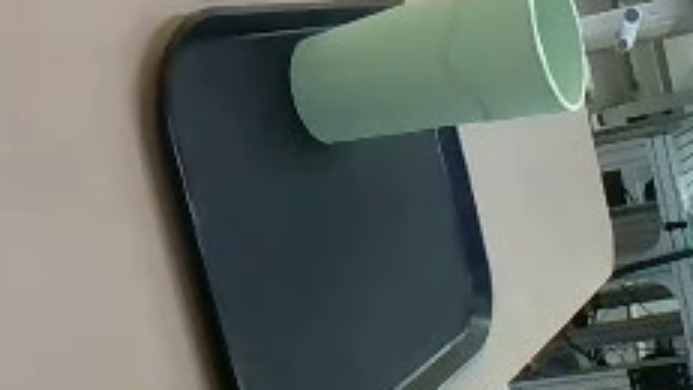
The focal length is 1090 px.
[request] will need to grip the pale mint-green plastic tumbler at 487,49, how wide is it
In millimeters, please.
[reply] 71 mm
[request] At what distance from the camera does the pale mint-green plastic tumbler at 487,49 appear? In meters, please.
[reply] 0.562 m
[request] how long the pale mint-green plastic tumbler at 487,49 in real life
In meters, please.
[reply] 0.169 m
